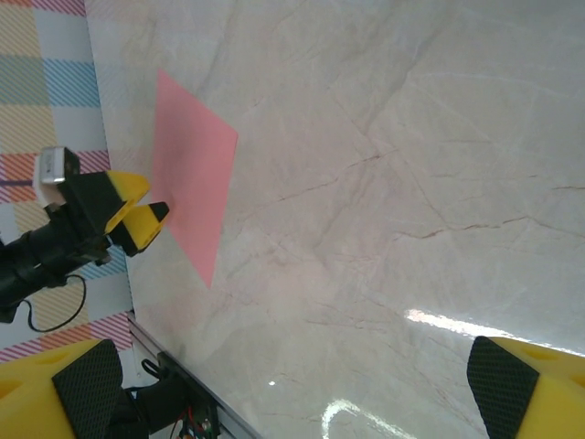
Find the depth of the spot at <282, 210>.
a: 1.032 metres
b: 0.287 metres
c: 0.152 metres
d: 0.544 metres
b

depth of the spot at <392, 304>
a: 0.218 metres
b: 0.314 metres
a

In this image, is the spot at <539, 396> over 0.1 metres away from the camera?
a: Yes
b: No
b

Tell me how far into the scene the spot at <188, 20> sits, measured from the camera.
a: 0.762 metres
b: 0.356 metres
b

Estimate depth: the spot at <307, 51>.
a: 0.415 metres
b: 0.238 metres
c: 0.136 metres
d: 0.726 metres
b

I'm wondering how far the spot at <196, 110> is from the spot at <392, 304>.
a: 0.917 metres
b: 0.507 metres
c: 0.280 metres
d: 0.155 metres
c

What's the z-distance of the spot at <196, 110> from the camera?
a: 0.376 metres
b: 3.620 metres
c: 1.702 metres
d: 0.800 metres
a

